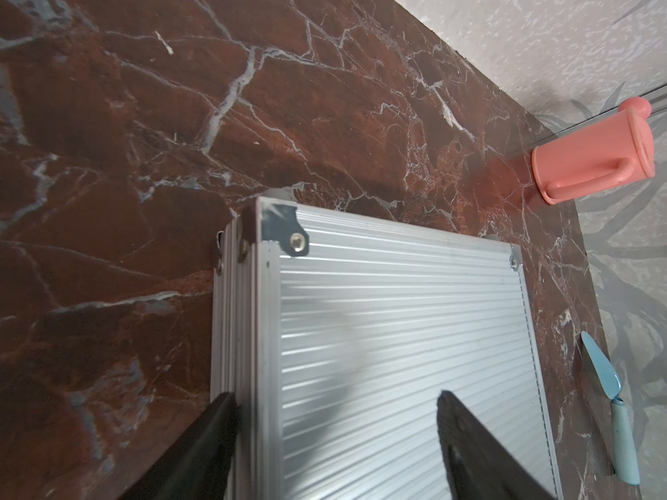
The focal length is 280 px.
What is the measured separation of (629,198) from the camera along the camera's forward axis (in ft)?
1.797

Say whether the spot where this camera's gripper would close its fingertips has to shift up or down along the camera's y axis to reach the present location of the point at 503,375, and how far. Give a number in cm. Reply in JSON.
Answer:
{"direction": "down", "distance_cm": 2.0}

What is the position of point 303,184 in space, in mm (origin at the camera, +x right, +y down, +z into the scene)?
(-20, -40, 185)

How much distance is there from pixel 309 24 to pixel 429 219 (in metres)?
0.179

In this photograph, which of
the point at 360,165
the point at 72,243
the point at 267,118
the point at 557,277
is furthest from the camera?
the point at 557,277

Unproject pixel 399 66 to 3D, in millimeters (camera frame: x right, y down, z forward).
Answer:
(65, -170, 277)

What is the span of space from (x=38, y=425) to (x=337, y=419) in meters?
0.106

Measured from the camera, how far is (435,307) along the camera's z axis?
140 millimetres

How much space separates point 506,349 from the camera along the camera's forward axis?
174 mm

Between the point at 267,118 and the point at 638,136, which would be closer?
the point at 267,118

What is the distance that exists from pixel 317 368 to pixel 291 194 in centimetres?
11.0

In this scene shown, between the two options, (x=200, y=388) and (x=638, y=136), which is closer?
(x=200, y=388)

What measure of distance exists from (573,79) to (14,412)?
28.40 inches

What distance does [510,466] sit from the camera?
0.207 ft

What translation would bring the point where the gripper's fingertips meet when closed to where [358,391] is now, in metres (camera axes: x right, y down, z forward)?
(0.009, -0.001, 0.009)

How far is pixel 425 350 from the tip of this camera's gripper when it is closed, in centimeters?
5.5

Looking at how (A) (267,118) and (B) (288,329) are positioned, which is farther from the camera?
(A) (267,118)

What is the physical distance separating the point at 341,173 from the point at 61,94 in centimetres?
15.0

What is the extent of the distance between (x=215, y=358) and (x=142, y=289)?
0.141ft

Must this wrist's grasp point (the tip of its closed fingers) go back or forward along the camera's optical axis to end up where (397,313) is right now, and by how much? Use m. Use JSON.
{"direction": "forward", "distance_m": 0.029}

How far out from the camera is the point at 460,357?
14.5 centimetres

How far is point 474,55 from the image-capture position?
1.347 ft

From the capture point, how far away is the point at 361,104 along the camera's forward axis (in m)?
0.234

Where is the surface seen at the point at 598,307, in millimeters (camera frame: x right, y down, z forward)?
(502, 103, 530)

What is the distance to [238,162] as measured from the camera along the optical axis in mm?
161

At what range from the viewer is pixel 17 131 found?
11.0 centimetres

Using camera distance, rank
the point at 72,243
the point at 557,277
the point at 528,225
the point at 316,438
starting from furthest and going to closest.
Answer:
1. the point at 557,277
2. the point at 528,225
3. the point at 72,243
4. the point at 316,438
